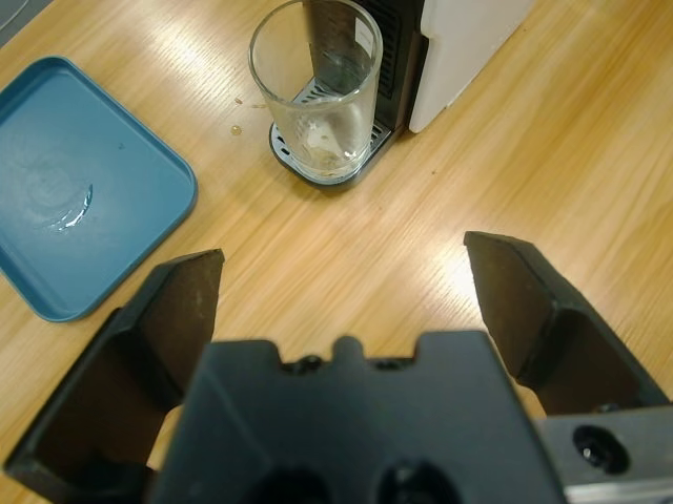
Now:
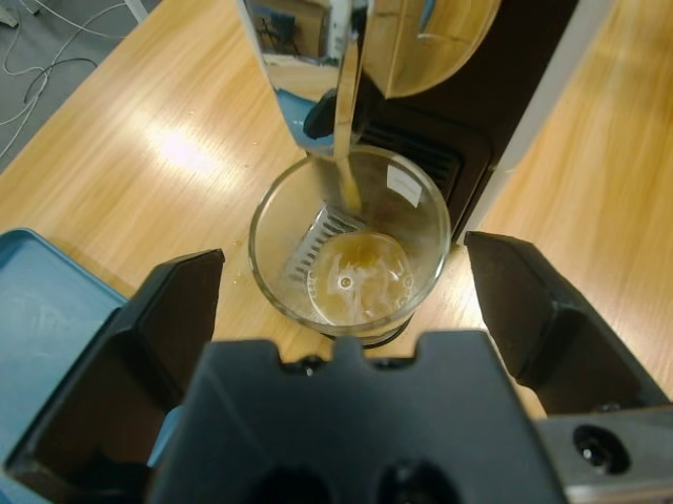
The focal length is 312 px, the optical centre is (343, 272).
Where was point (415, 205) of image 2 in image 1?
[370, 55]
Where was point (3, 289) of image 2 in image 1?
[37, 105]
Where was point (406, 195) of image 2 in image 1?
[365, 47]
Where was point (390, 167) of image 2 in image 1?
[357, 20]
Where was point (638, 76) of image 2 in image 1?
[597, 32]
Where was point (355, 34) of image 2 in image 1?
out of view
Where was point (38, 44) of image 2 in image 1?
out of view
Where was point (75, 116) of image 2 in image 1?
out of view
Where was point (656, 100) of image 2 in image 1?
[604, 54]
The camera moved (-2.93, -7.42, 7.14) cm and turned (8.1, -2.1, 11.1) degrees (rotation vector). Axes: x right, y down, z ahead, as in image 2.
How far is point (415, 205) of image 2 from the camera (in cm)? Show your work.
In image 1: (370, 55)
Lens distortion: small
With the camera's turn undone = (370, 55) rotated by (-8.1, 2.1, -11.1) degrees = (344, 112)
Disparity in y = 112 - 205 = -93 px
Pixels from centre = 112 - 272 = -160 px
Depth = (focal length * move down - pixels from centre * move ahead) / disparity = (312 * (-7.42) - (-160) * 7.14) / (-93) = (-2315.04 - (-1142.4)) / (-93) = -1172.64 / (-93) = 12.6 cm
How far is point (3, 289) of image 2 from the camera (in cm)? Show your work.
In image 1: (37, 105)
Lens distortion: too large to triangulate
Depth by eye: about 24.8 cm
